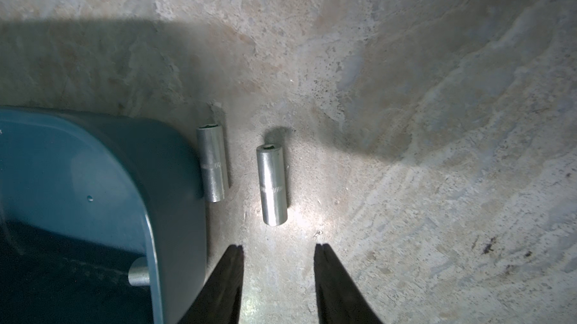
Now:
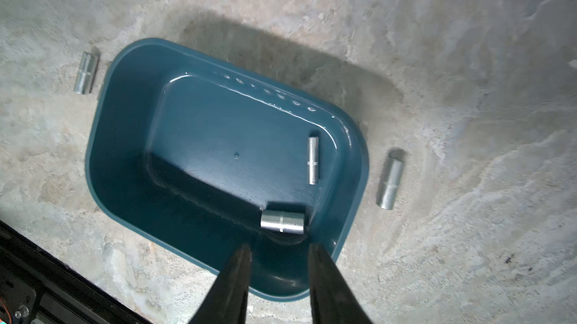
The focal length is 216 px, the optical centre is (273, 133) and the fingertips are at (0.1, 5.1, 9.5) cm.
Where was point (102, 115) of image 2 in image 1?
out of view
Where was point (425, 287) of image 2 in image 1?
[374, 309]
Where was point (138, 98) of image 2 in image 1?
out of view
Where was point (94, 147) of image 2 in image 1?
out of view
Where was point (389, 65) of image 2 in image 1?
[219, 1]
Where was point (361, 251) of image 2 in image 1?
[274, 278]
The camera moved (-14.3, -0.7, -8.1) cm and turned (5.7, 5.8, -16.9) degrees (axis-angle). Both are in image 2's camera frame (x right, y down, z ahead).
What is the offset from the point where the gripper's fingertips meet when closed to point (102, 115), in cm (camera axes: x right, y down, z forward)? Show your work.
Match in image 1: out of view, so can't triangulate
Depth ≈ 20.6 cm
Right of the camera = (x − centre x) × depth ÷ focal length = (102 − 273) × 20.6 ÷ 216 = -16.3 cm
Down from the camera = (y − centre y) × depth ÷ focal length = (115 − 133) × 20.6 ÷ 216 = -1.7 cm
Offset = (right, down, depth) − fingertips = (-16.3, -1.7, 20.6) − (0.1, 5.1, 9.5) = (-16.4, -6.8, 11.1) cm
Between the fingers? no
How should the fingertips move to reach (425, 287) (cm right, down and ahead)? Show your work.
Match in image 1: (374, 309)
Lens distortion: small
With the camera's turn undone = (374, 309) rotated by (-5.7, -5.8, 16.9) degrees = (296, 362)
Disparity in x = 296 − 425 = -129 px
Pixels from centre = 296 − 273 = 23 px
Depth = (focal length × move right − pixels from centre × move ahead) ÷ disparity = (216 × (-14.3) − 23 × (-8.1)) ÷ (-129) = (-3088.8 − (-186.3)) ÷ (-129) = -2902.5 ÷ (-129) = 22.5 cm
Right of the camera ≈ 15.9 cm
Down from the camera ≈ 15.1 cm
Offset = (right, down, depth) − fingertips = (15.9, 15.1, 22.5) − (0.1, 5.1, 9.5) = (15.8, 10.0, 13.0) cm
Between the fingers? no
